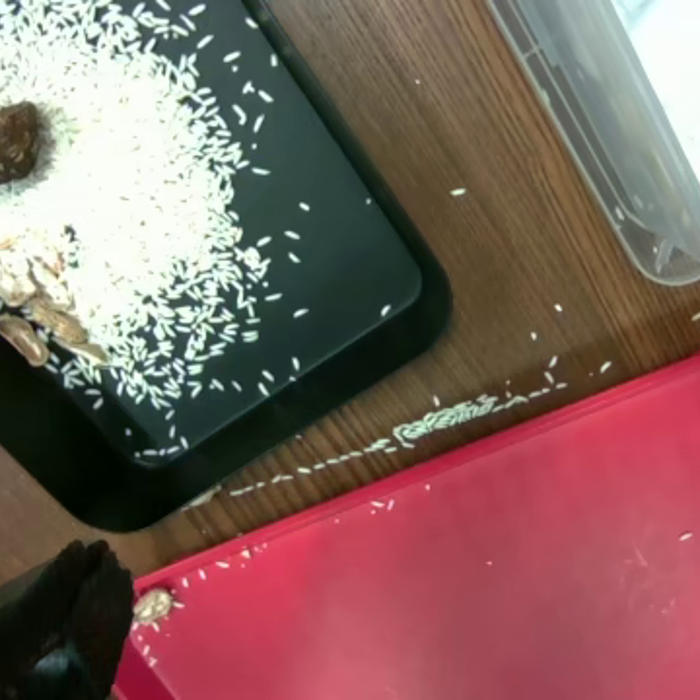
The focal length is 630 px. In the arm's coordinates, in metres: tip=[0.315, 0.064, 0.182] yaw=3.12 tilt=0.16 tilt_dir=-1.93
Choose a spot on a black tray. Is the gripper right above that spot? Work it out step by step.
Black tray: at (372, 269)
Going straight down, the gripper lands at: (407, 296)
Offset right in the image ≈ -0.015 m
Offset up in the image ≈ 0.013 m
Image right, in the arm's axes = (cos(yaw), sin(yaw)) = (cos(3.12), sin(3.12)) = (-1.000, 0.022)
Image up, in the arm's axes = (-sin(yaw), cos(yaw)) = (-0.022, -1.000)
Move = offset right × image right + offset up × image up = -0.015 × (-1.000, 0.022) + 0.013 × (-0.022, -1.000) = (0.015, -0.013) m
Target = tip + move = (0.315, 0.064) + (0.015, -0.013) = (0.330, 0.051) m
Distance to move = √(0.015² + (-0.013)²) = 0.01985 m
Lined up (within 0.02 m)? 0.01985 < 0.02, so yes
